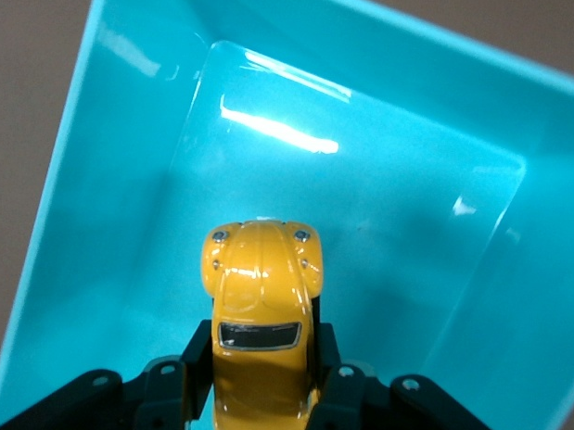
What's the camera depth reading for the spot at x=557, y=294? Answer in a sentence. I'd say 173 millimetres.
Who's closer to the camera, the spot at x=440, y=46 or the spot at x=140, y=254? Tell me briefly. Should be the spot at x=440, y=46.
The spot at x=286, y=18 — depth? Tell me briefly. Depth: 165 millimetres.
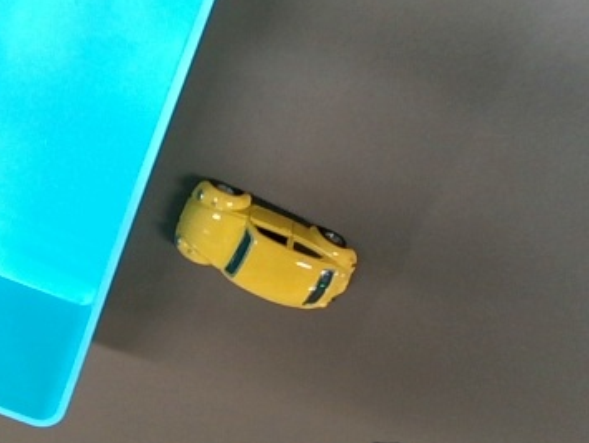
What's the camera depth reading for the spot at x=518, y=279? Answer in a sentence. I'd say 399 millimetres.
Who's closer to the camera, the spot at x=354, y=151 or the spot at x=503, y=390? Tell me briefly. Should be the spot at x=354, y=151.
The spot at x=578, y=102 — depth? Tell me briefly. Depth: 356 millimetres.
